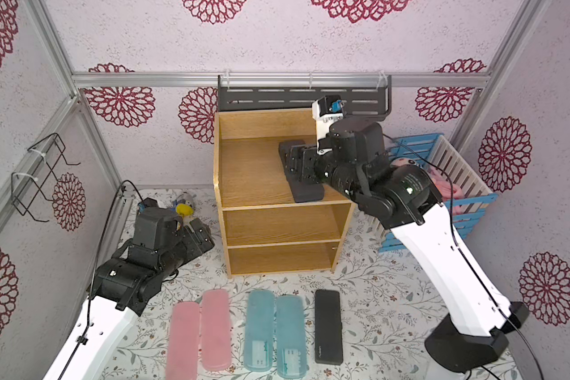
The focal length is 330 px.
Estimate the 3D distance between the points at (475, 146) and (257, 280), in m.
0.804
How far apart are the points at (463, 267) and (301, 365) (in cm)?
51.7
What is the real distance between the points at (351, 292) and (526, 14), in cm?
82.5
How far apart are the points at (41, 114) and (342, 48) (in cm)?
80.8
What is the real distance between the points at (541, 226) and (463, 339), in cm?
56.5
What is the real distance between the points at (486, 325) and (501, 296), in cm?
4.8
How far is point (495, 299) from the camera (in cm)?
44.0
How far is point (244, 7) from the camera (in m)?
0.824
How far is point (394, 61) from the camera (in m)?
0.931
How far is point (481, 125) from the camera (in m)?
1.034
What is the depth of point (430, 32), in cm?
87.5
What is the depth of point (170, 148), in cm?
115.7
